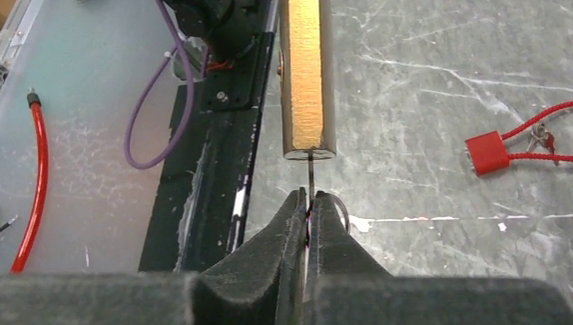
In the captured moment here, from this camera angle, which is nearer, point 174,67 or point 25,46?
point 174,67

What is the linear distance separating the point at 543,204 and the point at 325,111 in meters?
0.324

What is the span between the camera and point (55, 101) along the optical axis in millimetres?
695

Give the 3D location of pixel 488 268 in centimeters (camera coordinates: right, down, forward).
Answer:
(17.2, 9.0, 35.6)

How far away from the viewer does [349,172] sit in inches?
17.57

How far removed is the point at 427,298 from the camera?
0.032 metres

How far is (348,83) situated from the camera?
1.616 feet

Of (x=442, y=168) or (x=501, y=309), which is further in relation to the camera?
(x=442, y=168)

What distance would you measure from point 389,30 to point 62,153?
0.478 meters

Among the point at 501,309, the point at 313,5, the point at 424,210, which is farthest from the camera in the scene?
the point at 424,210

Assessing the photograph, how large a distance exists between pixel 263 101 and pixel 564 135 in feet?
1.083

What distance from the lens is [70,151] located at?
2.069 feet

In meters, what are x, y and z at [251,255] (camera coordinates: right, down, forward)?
(-0.007, 0.019, 0.091)

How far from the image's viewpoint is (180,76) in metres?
0.601

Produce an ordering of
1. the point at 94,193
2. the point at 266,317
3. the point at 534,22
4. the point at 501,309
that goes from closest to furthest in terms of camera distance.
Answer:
the point at 501,309
the point at 266,317
the point at 534,22
the point at 94,193

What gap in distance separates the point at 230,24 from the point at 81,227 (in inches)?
12.19

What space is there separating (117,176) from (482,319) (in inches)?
23.18

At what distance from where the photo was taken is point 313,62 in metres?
0.117

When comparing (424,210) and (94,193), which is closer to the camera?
(424,210)

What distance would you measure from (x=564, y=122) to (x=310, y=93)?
1.187ft

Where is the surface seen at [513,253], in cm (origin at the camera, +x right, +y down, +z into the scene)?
(19.3, 7.7, 35.2)

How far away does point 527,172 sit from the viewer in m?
0.373

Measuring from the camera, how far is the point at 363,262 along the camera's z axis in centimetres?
8.5
